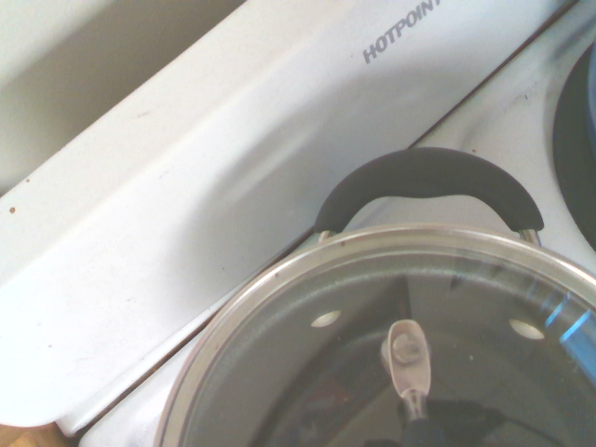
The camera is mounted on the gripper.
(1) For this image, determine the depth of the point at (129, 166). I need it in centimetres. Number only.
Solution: 19.4
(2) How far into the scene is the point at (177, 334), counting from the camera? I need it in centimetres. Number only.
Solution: 27.4
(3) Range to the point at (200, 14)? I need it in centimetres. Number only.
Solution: 33.3
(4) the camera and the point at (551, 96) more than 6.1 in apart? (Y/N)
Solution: Y
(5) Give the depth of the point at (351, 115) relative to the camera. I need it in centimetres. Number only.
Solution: 24.5
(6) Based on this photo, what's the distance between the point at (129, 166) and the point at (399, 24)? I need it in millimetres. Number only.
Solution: 119
